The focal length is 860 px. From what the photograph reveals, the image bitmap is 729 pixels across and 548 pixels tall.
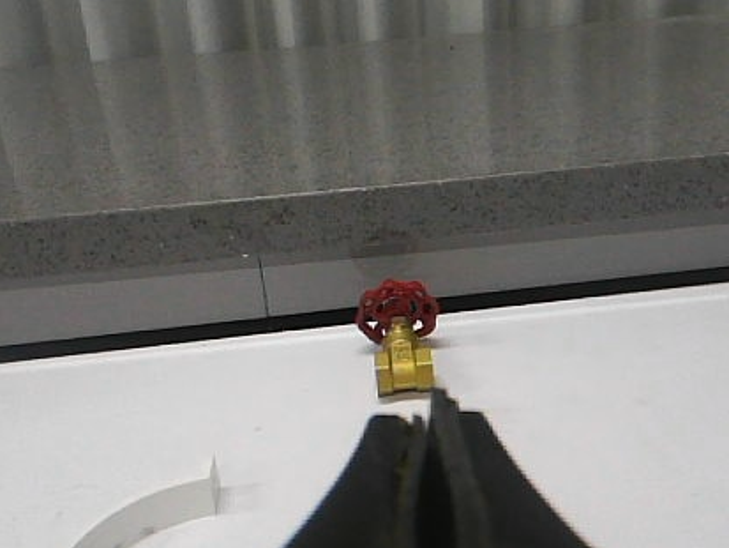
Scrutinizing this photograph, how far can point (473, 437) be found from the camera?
0.372 ft

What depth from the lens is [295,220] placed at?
1.833ft

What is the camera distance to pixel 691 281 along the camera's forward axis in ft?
1.923

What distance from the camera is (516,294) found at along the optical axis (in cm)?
58.7

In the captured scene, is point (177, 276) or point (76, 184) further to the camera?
point (76, 184)

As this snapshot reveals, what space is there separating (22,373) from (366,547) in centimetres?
52.6

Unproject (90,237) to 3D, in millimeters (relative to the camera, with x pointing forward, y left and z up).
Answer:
(559, 171, 23)

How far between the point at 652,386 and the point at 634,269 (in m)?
0.135

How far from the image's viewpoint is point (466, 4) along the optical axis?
3.467ft

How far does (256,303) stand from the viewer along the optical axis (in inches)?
23.02

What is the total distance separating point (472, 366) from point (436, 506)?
1.317 feet

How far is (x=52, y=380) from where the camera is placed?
553mm

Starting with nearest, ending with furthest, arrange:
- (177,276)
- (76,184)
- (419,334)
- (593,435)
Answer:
(593,435) → (419,334) → (177,276) → (76,184)

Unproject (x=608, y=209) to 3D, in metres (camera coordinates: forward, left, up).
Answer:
(0.561, -0.160, 0.042)

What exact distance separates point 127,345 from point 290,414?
15.8cm

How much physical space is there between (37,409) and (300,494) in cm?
19.1

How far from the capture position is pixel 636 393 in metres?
0.465

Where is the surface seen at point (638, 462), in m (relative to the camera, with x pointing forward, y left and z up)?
(0.411, -0.132, -0.091)

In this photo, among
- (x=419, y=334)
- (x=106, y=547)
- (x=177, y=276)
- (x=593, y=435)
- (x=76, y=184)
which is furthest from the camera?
(x=76, y=184)

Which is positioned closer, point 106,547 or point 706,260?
point 106,547

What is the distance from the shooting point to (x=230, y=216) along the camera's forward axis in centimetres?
55.6

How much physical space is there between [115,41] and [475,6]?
439 mm
